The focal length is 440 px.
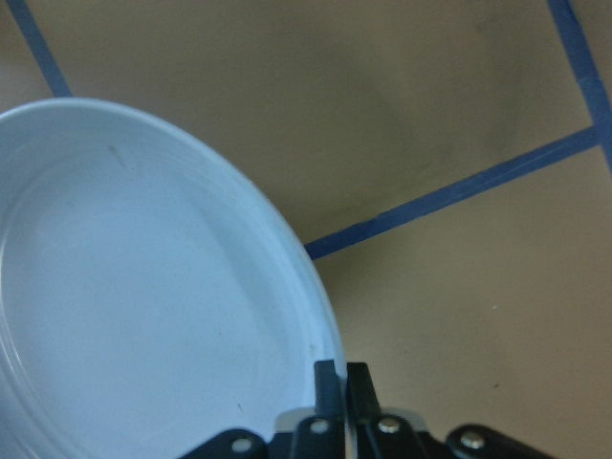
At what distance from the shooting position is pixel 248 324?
0.613 feet

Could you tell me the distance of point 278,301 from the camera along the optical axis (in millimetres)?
178

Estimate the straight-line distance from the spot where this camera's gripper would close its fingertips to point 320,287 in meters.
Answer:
0.038

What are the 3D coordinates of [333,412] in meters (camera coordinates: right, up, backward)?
(0.007, -0.051, -0.123)

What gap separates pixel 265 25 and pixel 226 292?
0.132m

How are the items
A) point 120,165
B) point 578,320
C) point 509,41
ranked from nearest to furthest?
1. point 120,165
2. point 509,41
3. point 578,320

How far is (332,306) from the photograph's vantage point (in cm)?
24.6

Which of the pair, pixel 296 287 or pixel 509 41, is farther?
pixel 509 41

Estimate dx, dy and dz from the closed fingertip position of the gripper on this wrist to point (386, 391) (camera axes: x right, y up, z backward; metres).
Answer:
(0.033, -0.034, -0.092)

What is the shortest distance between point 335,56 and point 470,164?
0.282 ft

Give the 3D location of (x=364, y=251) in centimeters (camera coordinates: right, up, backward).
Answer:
(3.0, -1.2, -23.7)

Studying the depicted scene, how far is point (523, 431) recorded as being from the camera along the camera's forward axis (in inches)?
9.72

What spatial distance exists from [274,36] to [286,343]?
0.148 metres

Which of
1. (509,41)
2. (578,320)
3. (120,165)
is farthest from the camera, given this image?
(578,320)

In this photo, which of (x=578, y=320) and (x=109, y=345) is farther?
(x=578, y=320)

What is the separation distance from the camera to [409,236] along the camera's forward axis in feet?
0.762

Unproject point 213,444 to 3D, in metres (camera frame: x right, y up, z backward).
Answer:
(-0.022, -0.051, -0.106)

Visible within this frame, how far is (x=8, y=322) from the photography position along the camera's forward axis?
0.195 meters

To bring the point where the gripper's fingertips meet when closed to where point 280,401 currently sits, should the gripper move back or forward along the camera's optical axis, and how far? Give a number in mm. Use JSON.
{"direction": "forward", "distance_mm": 22}

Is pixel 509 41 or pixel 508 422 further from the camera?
pixel 508 422

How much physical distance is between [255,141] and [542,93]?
0.142 m

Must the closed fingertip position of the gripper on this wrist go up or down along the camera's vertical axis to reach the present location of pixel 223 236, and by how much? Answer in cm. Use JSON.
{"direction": "up", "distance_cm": 5.5}

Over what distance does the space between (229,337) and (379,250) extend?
92 millimetres

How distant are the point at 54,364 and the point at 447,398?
0.657ft

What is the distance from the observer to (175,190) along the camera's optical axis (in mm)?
184

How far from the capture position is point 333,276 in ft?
0.796

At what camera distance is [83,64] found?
23.6 cm
